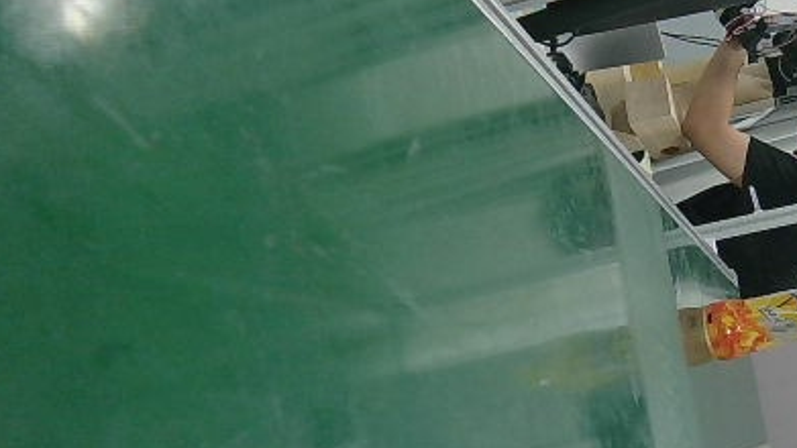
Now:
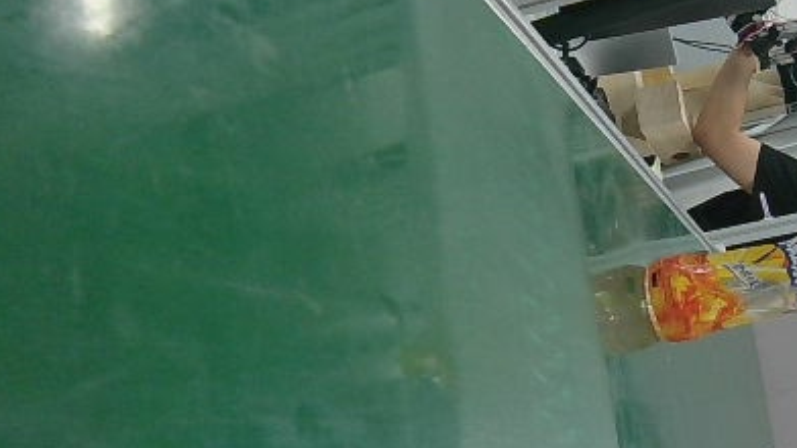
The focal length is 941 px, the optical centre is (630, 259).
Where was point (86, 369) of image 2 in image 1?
[72, 377]
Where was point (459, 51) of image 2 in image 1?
[446, 50]
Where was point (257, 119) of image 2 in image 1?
[242, 121]
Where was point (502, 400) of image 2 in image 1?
[493, 399]
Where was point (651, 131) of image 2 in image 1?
[640, 125]
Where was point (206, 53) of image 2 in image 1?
[190, 56]
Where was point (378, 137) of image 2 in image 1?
[364, 137]
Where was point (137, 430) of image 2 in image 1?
[125, 438]
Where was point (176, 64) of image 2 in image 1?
[159, 67]
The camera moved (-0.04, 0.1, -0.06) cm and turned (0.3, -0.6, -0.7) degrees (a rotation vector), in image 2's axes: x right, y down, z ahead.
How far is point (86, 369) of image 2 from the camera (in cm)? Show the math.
Match in image 1: (72, 377)
Lens distortion: small
With the camera's turn undone = (72, 377) rotated by (-0.3, 0.6, 0.7) degrees = (83, 375)
Parallax in y = 375 - 369 = 6 px, too small to triangulate
Depth by eye ≈ 16.9 cm
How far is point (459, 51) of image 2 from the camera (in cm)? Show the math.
Match in image 1: (446, 50)
Lens distortion: small
With the camera's turn undone = (446, 50) rotated by (-0.3, 0.6, 0.7) degrees = (459, 53)
Parallax in y = 53 - 51 = 2 px, too small to triangulate
Depth by eye ≈ 40.8 cm
